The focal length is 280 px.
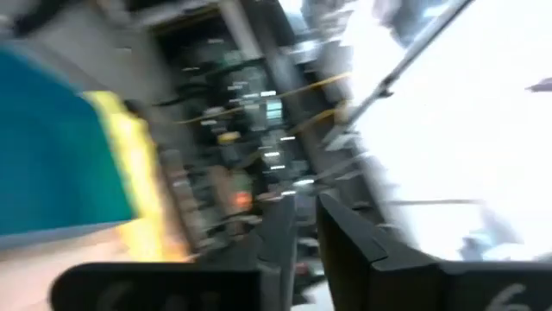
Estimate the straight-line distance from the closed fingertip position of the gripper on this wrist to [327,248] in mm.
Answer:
24

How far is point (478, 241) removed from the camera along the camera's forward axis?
3.133 metres

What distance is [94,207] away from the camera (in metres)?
0.354

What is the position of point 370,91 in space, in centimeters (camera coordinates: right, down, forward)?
(118.5, -86.9, 359.9)

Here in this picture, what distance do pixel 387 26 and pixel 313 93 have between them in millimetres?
1557

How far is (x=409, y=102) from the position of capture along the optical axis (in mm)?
3174

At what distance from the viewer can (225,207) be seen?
7.068 feet

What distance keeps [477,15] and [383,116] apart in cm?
156.5

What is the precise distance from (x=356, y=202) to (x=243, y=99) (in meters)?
2.363

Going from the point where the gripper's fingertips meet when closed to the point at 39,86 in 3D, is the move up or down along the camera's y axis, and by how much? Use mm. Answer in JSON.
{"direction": "up", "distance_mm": 102}

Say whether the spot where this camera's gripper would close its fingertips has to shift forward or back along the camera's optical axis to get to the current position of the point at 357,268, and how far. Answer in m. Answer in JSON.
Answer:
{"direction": "back", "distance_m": 0.045}

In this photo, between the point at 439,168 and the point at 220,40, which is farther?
the point at 220,40

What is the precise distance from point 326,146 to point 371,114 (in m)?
0.836

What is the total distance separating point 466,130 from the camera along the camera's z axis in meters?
2.716

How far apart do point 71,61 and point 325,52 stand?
3.048m

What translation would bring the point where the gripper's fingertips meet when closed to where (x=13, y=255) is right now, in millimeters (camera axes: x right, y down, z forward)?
(-261, 72, 152)

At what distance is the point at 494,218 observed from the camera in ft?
9.286

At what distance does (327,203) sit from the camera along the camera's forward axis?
9.5 centimetres

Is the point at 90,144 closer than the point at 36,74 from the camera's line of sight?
No

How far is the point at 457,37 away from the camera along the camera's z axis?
2.405m

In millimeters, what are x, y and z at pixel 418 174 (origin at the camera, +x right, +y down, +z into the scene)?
(1776, 207, 3526)

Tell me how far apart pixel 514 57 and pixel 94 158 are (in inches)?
109.97

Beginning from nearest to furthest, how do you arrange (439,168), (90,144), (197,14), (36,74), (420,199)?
1. (36,74)
2. (90,144)
3. (439,168)
4. (420,199)
5. (197,14)

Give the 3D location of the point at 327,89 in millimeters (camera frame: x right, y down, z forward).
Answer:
(749, -1062, 4301)

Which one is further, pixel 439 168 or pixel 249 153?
pixel 249 153

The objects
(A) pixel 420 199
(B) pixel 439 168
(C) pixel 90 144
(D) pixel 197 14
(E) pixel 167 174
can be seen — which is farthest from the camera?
(D) pixel 197 14

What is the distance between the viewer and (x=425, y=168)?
11.106 ft
